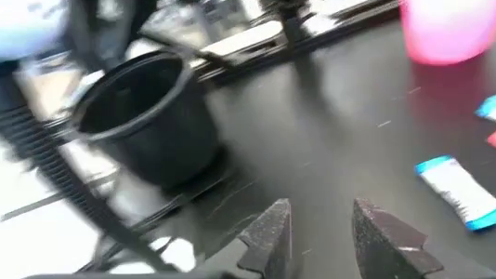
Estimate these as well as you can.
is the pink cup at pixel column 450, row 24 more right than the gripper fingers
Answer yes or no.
Yes

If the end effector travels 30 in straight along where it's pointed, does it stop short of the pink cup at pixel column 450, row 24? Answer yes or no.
No

